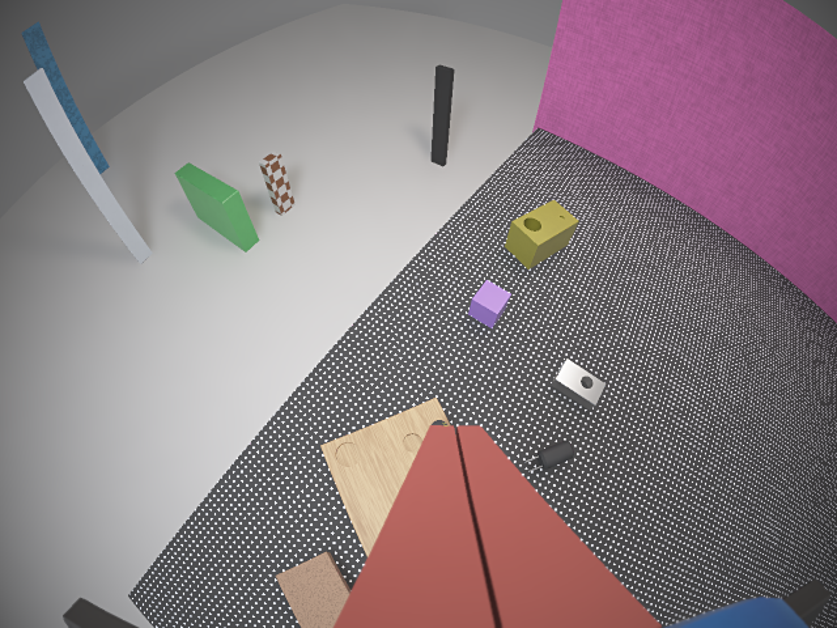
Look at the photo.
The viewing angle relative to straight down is 31 degrees.
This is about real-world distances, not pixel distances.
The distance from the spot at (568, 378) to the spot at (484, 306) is 146 mm.
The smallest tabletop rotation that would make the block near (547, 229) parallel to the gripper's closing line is 37 degrees.
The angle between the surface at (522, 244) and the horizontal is 90 degrees.
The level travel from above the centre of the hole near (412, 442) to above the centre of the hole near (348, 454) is 78 mm.
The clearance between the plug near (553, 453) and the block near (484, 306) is 180 mm.
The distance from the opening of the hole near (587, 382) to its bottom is 18 mm.
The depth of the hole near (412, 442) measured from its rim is 6 mm.
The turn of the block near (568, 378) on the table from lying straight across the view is 37 degrees.
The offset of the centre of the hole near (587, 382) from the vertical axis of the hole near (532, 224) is 244 mm.
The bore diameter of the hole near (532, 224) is 29 mm.
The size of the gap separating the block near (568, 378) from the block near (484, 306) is 110 mm.
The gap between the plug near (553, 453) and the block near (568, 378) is 59 mm.
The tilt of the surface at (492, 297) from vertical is 90 degrees.
